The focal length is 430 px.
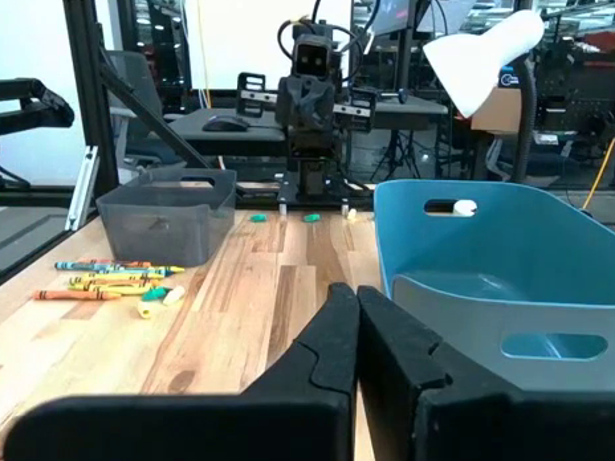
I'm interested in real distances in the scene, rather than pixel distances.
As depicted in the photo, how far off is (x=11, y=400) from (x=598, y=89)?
8.461ft

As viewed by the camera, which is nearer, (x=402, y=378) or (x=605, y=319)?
(x=402, y=378)

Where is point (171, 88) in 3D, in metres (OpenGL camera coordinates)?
(-1.062, 1.116, -3.381)

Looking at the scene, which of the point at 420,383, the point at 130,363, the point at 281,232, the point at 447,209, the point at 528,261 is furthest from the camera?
the point at 281,232

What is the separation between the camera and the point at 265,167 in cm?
119.4

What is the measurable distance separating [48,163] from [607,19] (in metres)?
4.110

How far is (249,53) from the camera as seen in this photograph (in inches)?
124.13

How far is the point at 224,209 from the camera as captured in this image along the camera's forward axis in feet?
1.988

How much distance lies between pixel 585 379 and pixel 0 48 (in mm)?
3499

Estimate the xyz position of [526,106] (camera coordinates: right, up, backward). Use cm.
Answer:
(33.6, 19.0, -64.5)

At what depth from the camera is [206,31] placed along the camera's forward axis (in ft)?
10.315

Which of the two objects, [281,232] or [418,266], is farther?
[281,232]

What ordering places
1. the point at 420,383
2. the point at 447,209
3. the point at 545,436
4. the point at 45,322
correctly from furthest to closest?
the point at 447,209, the point at 45,322, the point at 420,383, the point at 545,436

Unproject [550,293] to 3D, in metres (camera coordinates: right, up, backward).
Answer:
(0.241, -0.062, -0.416)

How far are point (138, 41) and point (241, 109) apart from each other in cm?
333.8

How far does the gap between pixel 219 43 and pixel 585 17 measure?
2573mm

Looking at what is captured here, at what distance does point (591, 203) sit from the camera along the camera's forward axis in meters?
3.274

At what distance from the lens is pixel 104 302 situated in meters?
0.463

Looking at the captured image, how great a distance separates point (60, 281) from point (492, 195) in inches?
20.19

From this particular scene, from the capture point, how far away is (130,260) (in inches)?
21.92

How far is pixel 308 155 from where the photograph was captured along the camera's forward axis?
29.18 inches

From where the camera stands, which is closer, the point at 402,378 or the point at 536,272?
the point at 402,378

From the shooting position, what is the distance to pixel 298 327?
42.3cm
